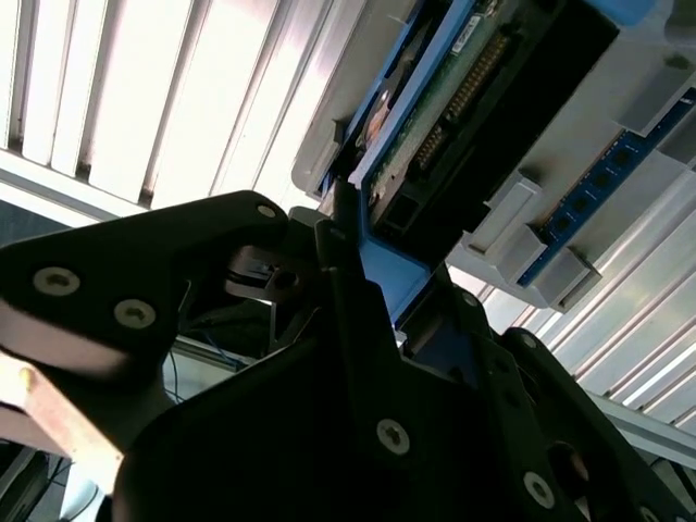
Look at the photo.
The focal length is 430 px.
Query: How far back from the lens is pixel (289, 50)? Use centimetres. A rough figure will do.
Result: ~23 cm.
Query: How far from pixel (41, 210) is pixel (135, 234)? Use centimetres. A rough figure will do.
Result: ~26 cm.
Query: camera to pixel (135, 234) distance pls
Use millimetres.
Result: ~82 mm.
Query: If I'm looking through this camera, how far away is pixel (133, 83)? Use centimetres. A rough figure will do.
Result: ~24 cm.
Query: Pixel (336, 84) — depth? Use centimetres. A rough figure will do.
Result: ~24 cm.
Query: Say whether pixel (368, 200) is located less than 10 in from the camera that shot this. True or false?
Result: True.
